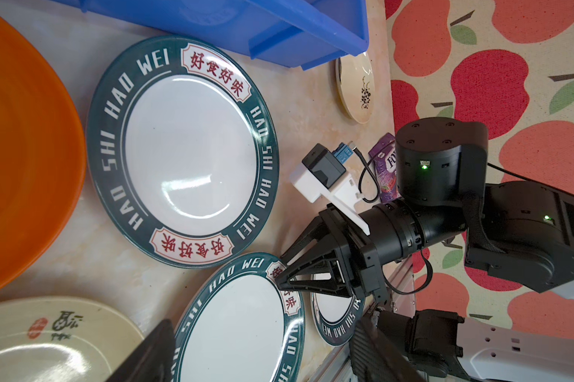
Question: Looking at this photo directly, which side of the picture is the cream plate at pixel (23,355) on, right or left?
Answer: left

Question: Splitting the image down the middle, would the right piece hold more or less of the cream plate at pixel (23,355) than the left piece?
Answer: less

